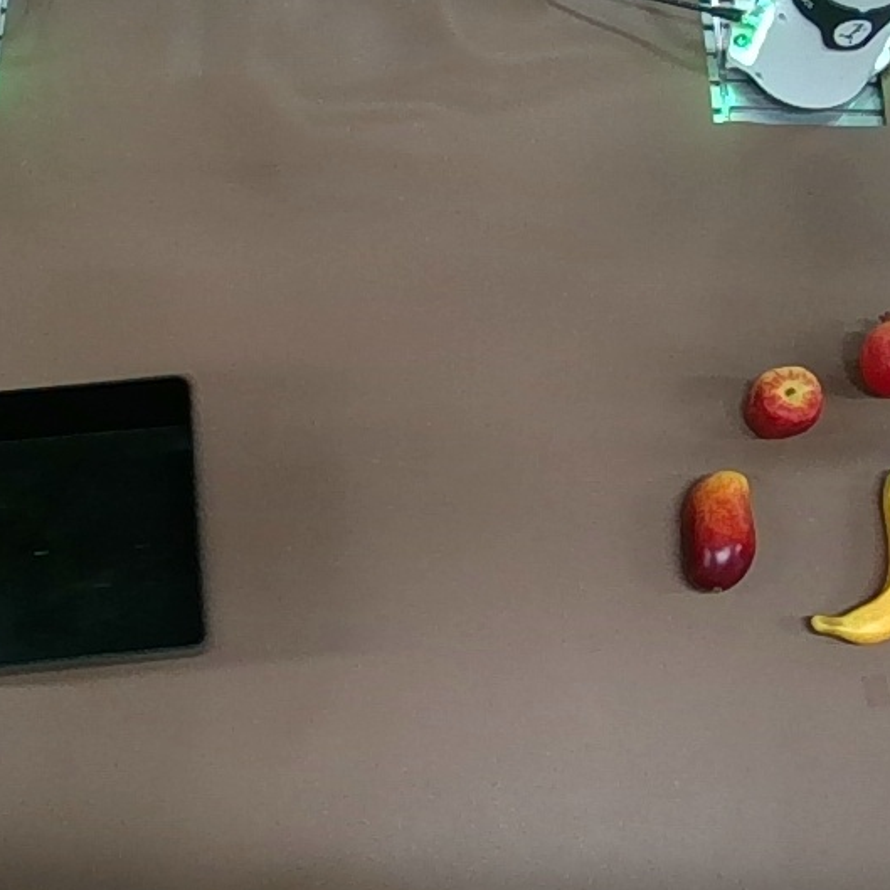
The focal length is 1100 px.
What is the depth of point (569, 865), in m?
0.995
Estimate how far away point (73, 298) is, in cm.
118.2
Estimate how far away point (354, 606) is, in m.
1.069
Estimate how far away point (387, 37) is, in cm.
127.5
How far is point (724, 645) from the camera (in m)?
1.057
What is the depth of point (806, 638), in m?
1.056
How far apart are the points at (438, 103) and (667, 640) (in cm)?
64.8
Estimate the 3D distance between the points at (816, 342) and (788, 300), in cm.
5.5
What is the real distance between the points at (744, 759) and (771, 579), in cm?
17.8
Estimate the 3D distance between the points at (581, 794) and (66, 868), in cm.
47.5
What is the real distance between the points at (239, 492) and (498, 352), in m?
0.311
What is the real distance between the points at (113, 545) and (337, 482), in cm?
23.4
